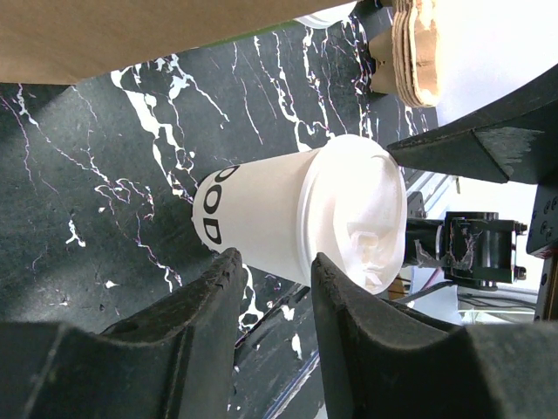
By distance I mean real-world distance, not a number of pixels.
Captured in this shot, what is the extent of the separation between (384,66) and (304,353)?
0.331 metres

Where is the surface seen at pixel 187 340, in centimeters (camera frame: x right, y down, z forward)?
(-1.6, 2.3, 6.5)

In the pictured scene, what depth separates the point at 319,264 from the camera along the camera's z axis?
0.409 feet

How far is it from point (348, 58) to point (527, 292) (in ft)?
1.749

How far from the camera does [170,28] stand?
0.128 meters

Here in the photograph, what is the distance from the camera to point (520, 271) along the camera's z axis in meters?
0.388

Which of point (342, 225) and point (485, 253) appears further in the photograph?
point (485, 253)

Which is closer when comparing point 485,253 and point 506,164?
point 506,164

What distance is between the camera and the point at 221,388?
10.0cm

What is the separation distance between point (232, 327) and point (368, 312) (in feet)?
0.179

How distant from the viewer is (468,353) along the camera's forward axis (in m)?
0.033

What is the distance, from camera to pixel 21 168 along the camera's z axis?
0.182m

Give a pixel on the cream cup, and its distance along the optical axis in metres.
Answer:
(259,218), 0.202 metres

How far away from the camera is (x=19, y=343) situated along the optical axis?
0.105 ft

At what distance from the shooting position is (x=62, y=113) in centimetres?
19.5

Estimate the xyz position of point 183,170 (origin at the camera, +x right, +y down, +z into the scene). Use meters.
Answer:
(-0.064, -0.026, 0.253)

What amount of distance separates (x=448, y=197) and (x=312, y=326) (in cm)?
44.5

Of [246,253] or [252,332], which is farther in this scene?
[252,332]
